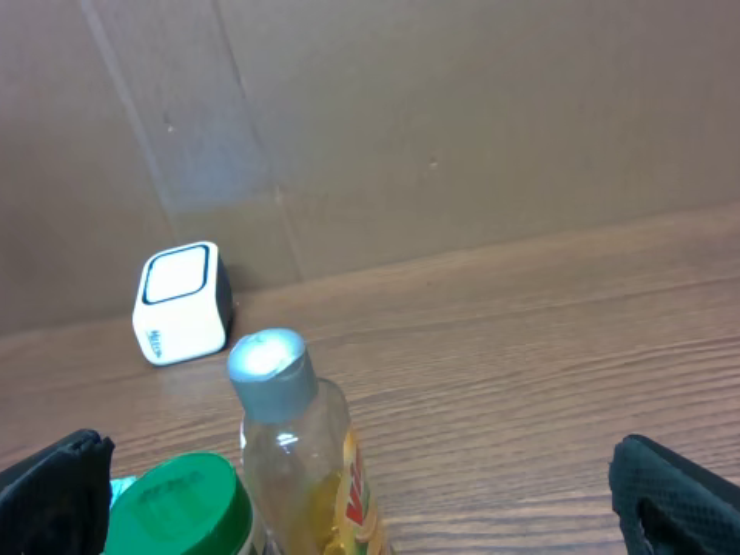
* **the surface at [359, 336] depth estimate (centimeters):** 50
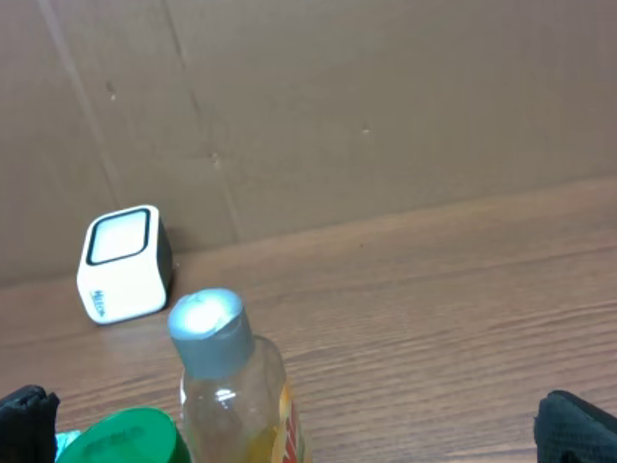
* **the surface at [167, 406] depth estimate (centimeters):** 39
